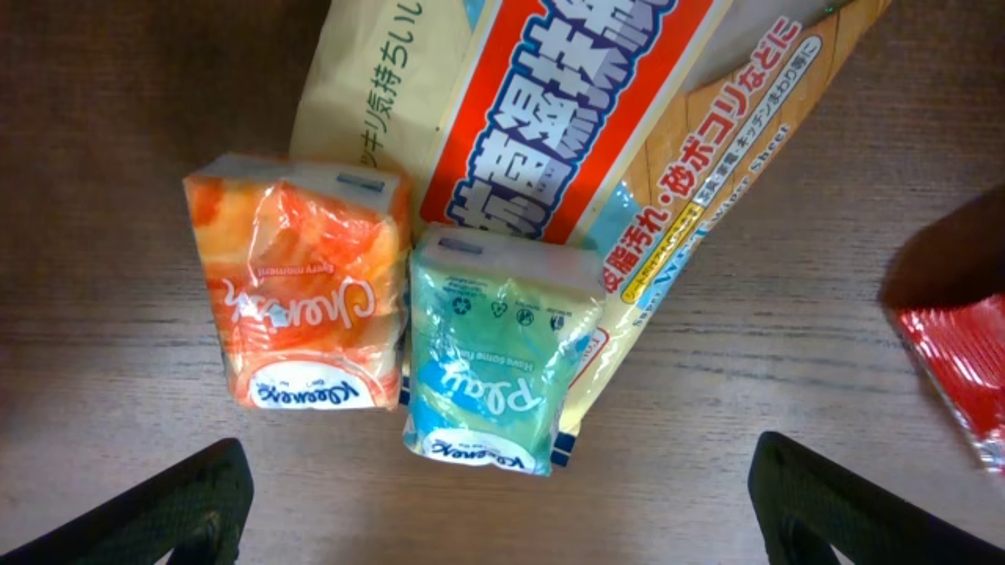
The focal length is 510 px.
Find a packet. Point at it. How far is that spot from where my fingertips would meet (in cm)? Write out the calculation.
Where the fingertips would meet: pixel (499, 464), depth ≈ 9.5 cm
Packet: pixel (299, 222), depth ≈ 12.9 cm
Forward = object depth - fingertip depth = 12.9 - 9.5 = 3.4 cm
Right of the fingertips ≈ -5.1 cm
Down from the fingertips ≈ -4.9 cm
Distance = sqrt(forward^2 + right^2 + down^2) = sqrt(3.4^2 + (-5.1)^2 + (-4.9)^2) = 7.8 cm
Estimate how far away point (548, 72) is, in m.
0.125
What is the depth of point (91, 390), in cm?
22.2
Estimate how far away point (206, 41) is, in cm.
15.6
